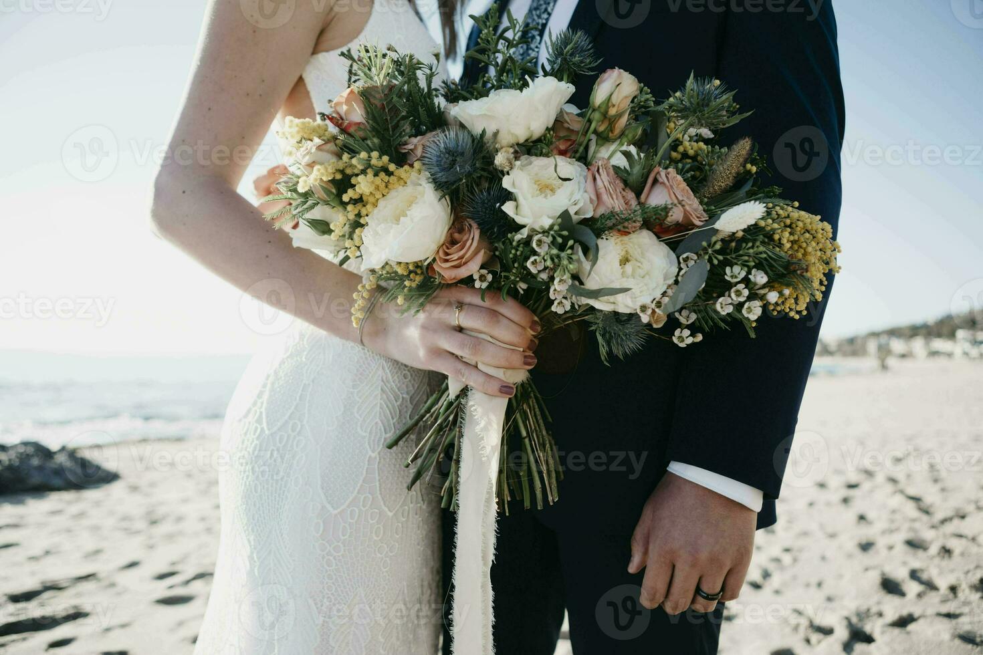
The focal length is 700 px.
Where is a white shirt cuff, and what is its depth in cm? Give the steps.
Pixel: (719, 484)
Endpoints: (669, 464), (763, 502)
Apparent size = sqrt((763 - 669)^2 + (502 - 464)^2) = 101 px
Actual size ≈ 7.9 cm
Distance = focal length * actual size / apparent size = 700 * 7.9 / 101 = 54.8 cm
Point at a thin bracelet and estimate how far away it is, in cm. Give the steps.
Pixel: (366, 316)
Endpoints: (359, 345), (376, 290)
Apparent size = sqrt((376 - 359)^2 + (345 - 290)^2) = 58 px
Actual size ≈ 4.8 cm
Distance = focal length * actual size / apparent size = 700 * 4.8 / 58 = 57.9 cm
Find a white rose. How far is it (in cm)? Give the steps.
Pixel: (515, 111)
Endpoints: (463, 123), (572, 94)
Apparent size = sqrt((572 - 463)^2 + (123 - 94)^2) = 113 px
Actual size ≈ 7.9 cm
Distance = focal length * actual size / apparent size = 700 * 7.9 / 113 = 48.9 cm
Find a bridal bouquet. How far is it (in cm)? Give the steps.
Pixel: (547, 216)
Endpoints: (287, 177), (834, 267)
Apparent size = sqrt((834 - 287)^2 + (267 - 177)^2) = 554 px
Actual size ≈ 39.3 cm
Distance = focal length * actual size / apparent size = 700 * 39.3 / 554 = 49.7 cm
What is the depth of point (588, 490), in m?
0.609
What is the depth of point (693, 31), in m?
0.606
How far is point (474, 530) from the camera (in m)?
0.573
